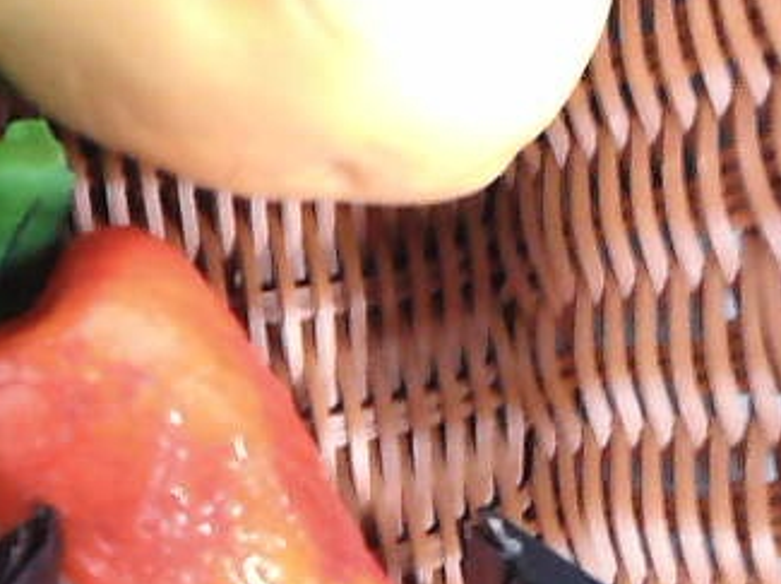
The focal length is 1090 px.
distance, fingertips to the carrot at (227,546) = 1.0cm.
